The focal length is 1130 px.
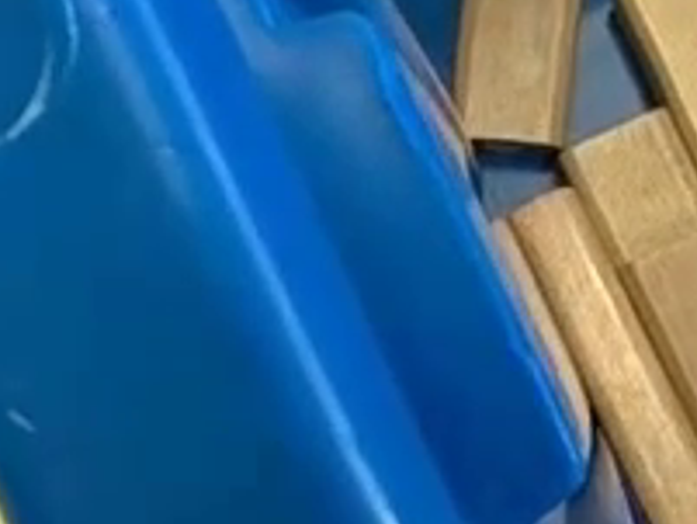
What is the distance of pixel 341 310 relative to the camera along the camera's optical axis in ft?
0.169

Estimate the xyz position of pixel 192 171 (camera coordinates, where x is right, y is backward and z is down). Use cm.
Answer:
(-0.6, -4.9, -0.4)

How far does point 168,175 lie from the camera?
1.95 inches

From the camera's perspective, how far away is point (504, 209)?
24.7 cm

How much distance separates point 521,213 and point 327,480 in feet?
0.648

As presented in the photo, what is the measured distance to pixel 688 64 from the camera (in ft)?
0.797

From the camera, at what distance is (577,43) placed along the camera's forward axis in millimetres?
255

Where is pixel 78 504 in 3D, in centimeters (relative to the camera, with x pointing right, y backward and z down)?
(-1.2, -5.1, 1.1)

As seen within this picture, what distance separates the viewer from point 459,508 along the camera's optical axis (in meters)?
0.052

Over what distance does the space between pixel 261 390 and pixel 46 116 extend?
1.5cm

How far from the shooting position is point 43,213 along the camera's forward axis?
0.051 m

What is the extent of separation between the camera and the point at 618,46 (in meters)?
0.254

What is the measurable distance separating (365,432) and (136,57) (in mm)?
19

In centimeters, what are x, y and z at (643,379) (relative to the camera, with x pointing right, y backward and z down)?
(6.1, -22.8, 2.4)

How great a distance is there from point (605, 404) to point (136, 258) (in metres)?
0.194

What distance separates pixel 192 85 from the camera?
0.051 metres
